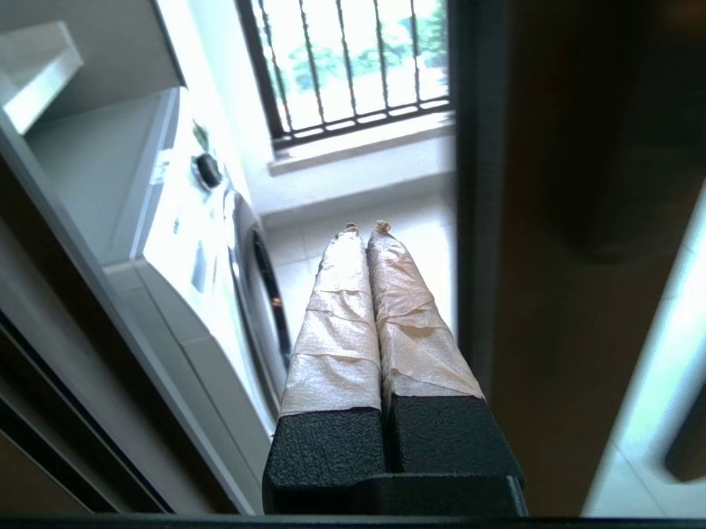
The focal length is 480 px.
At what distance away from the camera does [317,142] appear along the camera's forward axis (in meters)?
1.820

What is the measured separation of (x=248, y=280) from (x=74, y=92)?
494 millimetres

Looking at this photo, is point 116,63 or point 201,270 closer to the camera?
point 201,270

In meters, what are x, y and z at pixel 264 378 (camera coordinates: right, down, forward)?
(-0.136, 0.173, 0.725)

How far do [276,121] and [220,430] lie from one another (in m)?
1.332

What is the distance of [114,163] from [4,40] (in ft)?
1.114

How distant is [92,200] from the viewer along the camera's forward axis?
62.0 centimetres

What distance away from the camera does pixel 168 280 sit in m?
0.491

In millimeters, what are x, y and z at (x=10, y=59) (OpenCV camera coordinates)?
(-571, -343, 765)

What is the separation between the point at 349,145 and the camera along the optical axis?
71.65 inches

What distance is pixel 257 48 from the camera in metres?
1.547

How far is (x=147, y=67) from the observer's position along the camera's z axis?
859mm

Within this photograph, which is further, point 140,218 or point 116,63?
point 116,63

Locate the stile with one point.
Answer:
[543,242]

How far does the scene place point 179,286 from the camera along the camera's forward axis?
19.94 inches

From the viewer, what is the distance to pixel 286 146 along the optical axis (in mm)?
1800

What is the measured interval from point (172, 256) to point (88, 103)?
1.769 ft
